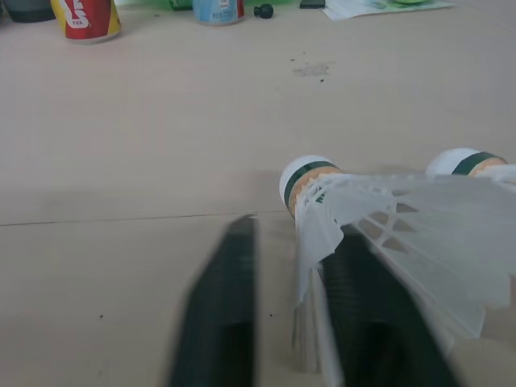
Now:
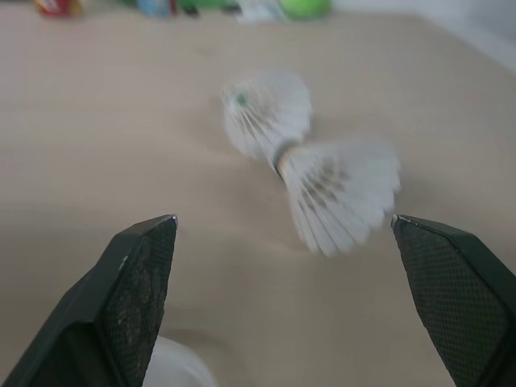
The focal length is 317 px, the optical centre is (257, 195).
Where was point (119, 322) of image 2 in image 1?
on the gripper
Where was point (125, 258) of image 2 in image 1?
on the gripper
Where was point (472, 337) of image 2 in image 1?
on the gripper
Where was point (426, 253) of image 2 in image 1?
on the gripper
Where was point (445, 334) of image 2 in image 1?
on the gripper
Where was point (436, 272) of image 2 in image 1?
on the gripper
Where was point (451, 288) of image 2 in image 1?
on the gripper
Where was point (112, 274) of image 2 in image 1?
on the gripper
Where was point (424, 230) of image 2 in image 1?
on the gripper
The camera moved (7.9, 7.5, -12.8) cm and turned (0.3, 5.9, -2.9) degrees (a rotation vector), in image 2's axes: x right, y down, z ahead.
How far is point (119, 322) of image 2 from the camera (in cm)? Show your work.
Same point in image 1: it moves with the camera, so can't triangulate
Estimated depth: about 6.2 cm
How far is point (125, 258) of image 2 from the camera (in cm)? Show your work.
Same point in image 1: it moves with the camera, so can't triangulate
Estimated depth: about 6.7 cm
